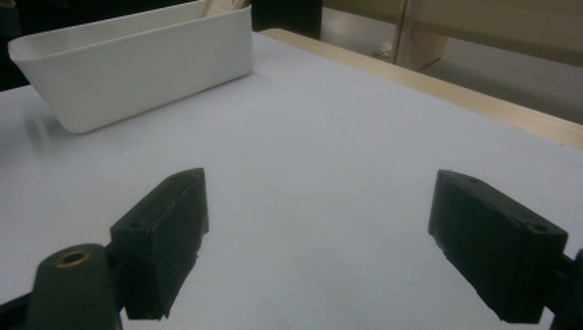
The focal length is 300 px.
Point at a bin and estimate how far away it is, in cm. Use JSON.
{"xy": [151, 62], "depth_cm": 35.5}
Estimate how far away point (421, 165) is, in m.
0.287
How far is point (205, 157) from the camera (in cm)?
31.3
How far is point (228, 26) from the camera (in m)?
0.394
